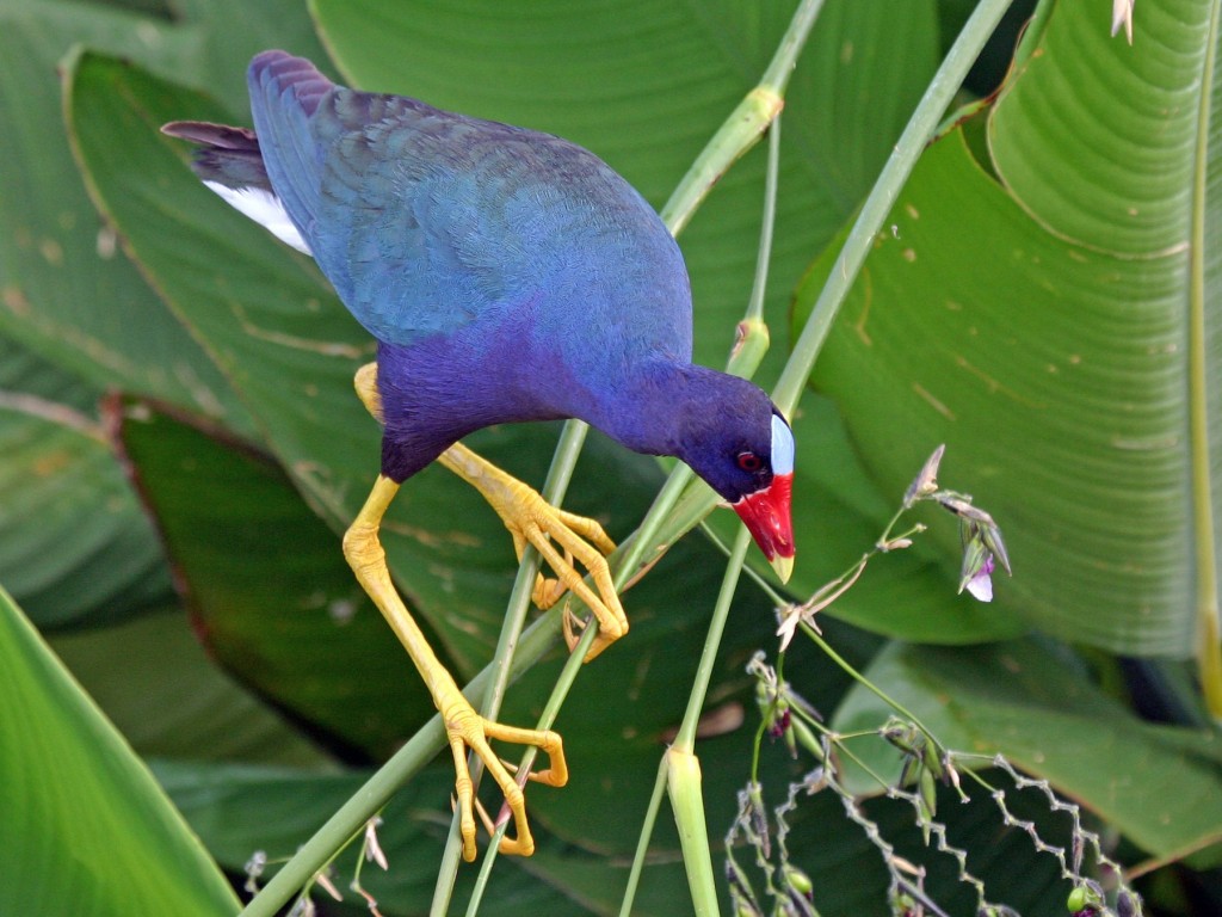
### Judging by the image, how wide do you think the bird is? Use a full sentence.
For the bird, the width is 11 cm.

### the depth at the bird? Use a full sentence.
The z-distance from the camera to the bird is 62 cm.

